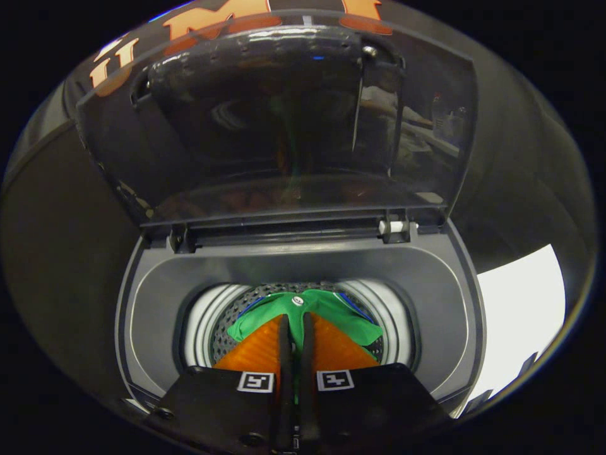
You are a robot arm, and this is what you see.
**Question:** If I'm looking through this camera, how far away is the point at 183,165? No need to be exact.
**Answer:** 6 inches.

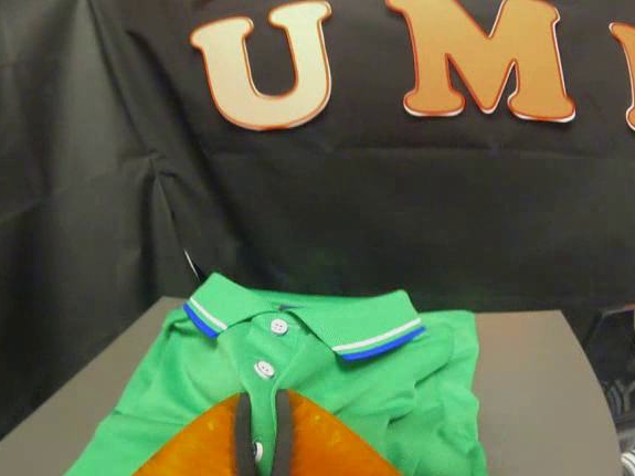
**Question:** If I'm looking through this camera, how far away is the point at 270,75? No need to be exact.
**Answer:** 29 inches.

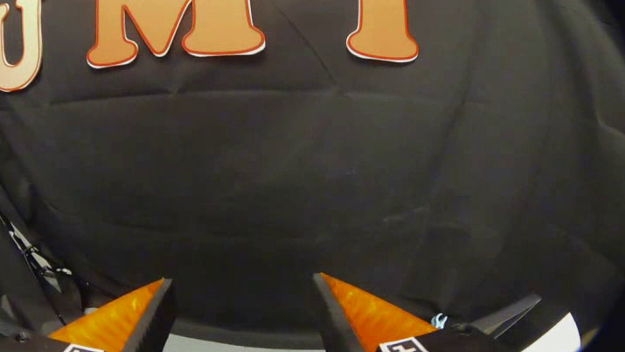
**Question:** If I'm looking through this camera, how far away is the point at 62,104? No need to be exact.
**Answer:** 18 inches.

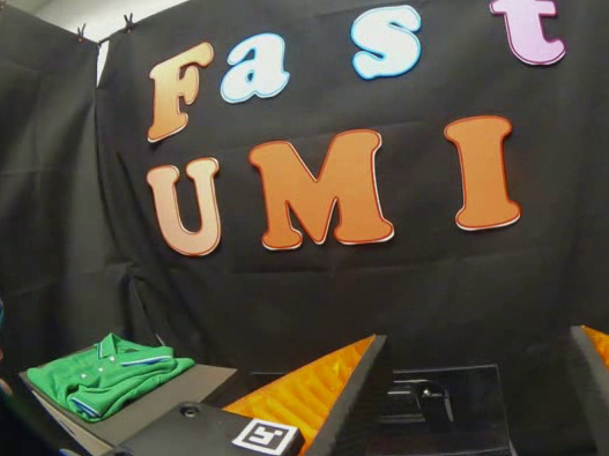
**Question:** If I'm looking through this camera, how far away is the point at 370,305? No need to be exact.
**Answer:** 39 inches.

